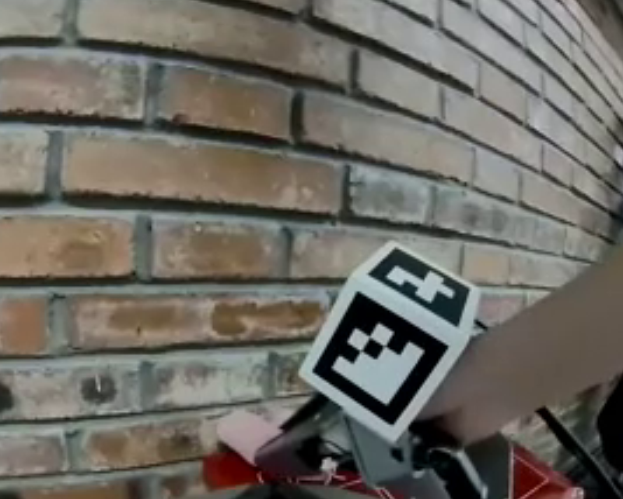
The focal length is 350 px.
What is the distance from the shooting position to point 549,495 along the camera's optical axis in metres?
0.273

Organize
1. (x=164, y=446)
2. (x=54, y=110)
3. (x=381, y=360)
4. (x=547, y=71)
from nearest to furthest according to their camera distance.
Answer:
(x=381, y=360)
(x=54, y=110)
(x=164, y=446)
(x=547, y=71)

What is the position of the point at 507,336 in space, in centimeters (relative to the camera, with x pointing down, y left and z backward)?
(4.1, -10.1, -16.7)

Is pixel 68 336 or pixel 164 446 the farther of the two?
pixel 164 446

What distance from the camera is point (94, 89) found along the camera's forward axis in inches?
8.88

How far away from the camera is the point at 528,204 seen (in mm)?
506

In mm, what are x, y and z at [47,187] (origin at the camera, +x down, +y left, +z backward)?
(-52, 185, -214)

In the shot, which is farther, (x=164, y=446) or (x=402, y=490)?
(x=164, y=446)

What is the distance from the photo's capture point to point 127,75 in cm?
23.7

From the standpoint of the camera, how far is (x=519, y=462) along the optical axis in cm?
32.0

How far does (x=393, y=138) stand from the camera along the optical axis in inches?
14.30

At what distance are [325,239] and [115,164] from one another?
190 mm

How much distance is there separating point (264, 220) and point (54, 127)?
0.179 m

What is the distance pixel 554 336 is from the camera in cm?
15.6

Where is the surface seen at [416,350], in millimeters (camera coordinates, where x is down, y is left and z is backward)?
(46, -50, -159)

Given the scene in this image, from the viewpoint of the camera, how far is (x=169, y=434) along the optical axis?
26.8 centimetres

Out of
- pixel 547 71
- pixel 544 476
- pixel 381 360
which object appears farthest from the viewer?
pixel 547 71

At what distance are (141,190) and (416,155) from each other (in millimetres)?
278

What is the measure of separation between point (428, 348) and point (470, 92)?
0.384 meters

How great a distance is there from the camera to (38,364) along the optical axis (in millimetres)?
212

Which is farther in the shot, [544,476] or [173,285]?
[544,476]

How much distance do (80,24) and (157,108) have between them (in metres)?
0.089
